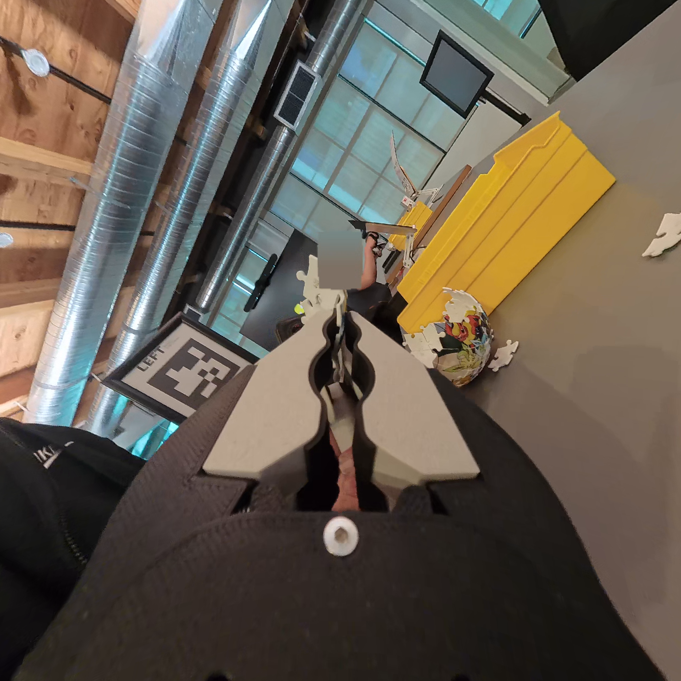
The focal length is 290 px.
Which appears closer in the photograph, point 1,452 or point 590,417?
point 590,417

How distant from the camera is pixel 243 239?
4.495 m

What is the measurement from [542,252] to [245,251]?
16.923 feet

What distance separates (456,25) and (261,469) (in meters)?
5.712

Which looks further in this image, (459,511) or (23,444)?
(23,444)

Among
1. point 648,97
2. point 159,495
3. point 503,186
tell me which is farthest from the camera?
point 648,97

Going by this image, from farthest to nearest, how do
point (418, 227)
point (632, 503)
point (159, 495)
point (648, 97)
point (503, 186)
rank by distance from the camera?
point (418, 227), point (648, 97), point (503, 186), point (632, 503), point (159, 495)

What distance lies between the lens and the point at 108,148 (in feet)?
7.071

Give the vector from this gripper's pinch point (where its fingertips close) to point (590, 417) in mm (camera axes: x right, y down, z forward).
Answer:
(167, 67, 39)

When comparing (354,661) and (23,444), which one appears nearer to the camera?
(354,661)

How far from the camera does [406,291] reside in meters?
0.594

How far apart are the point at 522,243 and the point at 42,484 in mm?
545

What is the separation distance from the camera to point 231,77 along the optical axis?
258.4 centimetres

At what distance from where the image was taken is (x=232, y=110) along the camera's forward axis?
108.03 inches

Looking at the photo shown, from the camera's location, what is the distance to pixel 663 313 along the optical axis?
0.620 ft

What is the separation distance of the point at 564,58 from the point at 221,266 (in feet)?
14.233

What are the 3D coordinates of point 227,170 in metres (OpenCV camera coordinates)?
(-1.503, -2.256, 3.789)

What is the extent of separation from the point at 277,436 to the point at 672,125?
48.2 centimetres

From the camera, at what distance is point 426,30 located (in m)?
3.852

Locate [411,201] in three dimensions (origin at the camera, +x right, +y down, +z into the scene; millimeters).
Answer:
(521, -1010, 2084)

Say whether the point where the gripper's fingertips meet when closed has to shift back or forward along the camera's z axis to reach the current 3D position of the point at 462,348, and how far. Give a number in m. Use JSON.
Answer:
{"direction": "forward", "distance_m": 0.134}

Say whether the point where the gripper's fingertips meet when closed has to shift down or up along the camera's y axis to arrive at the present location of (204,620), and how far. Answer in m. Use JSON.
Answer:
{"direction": "down", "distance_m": 0.055}

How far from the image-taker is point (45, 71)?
5.824 feet

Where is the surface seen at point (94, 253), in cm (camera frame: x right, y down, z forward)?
(-211.2, -74.9, 245.7)

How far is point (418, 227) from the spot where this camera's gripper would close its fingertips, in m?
1.767

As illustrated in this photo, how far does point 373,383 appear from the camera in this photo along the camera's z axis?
0.293 ft
